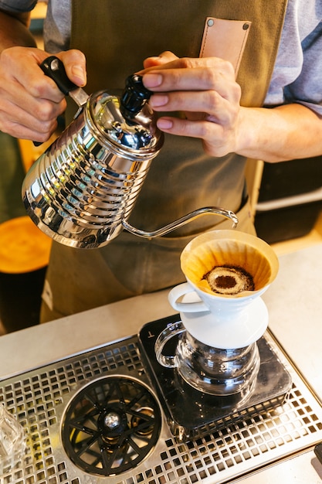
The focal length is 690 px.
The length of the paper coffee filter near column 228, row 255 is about 11.8 cm.
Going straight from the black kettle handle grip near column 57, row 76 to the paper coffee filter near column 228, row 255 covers 29.4 cm.
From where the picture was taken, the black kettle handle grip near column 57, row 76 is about 75.4 cm away.
